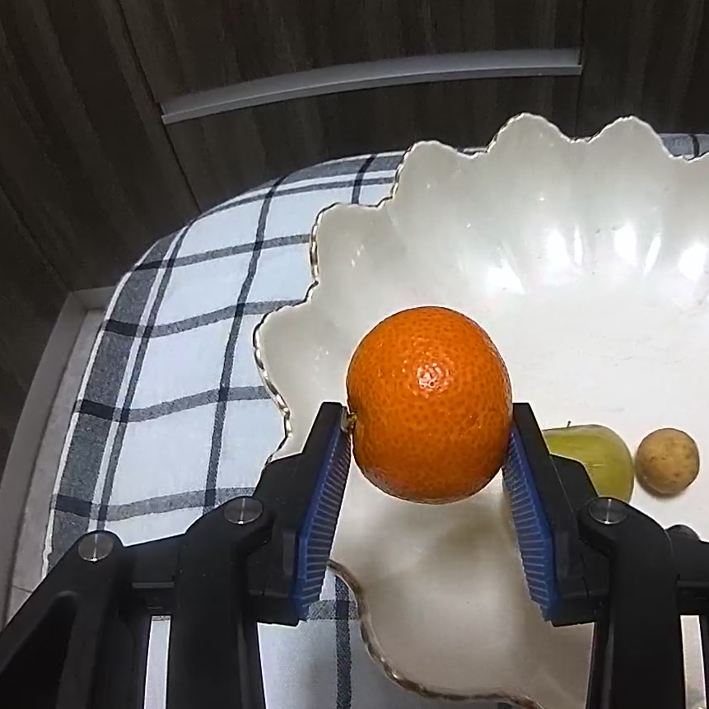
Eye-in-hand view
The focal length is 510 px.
(1) Sorting items by how far they are from the camera, closest first, does the small tan fruit at (665, 457) come after the mandarin at (427, 375)?
Solution: yes
(2) Suppose I flip the picture like a mirror. Where does the small tan fruit at (665, 457) land relative to the mandarin at (427, 375): left or right?
Solution: left
(3) Moving a pointer rightward across the image, is the mandarin at (427, 375) reached after the small tan fruit at (665, 457)?
Solution: no
(4) Sorting detections by x ascending, would the white scalloped bowl at (642, 290) come before or after an object sitting exactly at the image centre?
Solution: after
